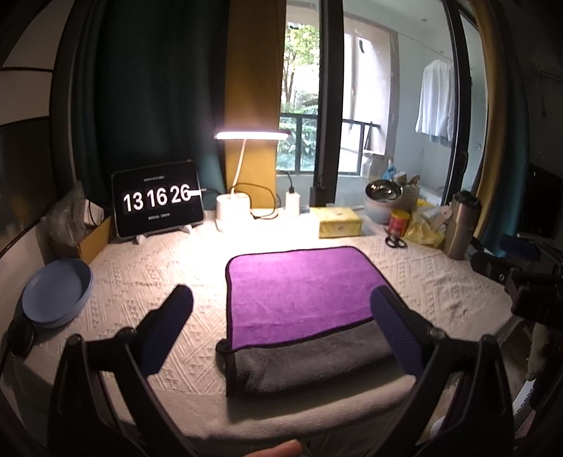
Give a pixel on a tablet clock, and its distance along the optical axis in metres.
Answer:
(158, 200), 0.503 metres

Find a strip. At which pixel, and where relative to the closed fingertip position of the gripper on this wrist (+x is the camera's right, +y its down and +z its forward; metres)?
(312,358), offset (0.042, 0.130, 0.101)

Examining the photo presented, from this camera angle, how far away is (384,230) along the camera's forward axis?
22.82 inches

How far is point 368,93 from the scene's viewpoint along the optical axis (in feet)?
7.190

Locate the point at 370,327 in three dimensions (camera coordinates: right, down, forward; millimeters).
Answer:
(135, 149, 275)

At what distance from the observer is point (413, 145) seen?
214.0 centimetres

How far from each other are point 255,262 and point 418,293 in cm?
33.7

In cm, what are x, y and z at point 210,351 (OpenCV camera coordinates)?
(-9.3, 16.8, 24.3)

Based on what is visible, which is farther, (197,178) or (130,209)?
(197,178)

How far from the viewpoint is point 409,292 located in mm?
347

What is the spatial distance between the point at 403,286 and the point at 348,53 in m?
3.191

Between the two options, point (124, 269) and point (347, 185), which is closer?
point (124, 269)

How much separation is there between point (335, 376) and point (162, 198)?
1.797 ft

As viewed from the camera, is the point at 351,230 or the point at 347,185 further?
the point at 347,185

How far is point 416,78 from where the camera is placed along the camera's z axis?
1.636 metres

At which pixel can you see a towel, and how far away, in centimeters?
[299, 291], 35.8 centimeters

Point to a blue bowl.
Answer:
(56, 293)

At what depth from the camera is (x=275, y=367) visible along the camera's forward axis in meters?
0.220

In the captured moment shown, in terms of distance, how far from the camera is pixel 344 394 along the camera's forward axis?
18.9 centimetres

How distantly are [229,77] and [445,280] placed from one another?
0.694 meters

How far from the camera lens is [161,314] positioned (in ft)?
0.256
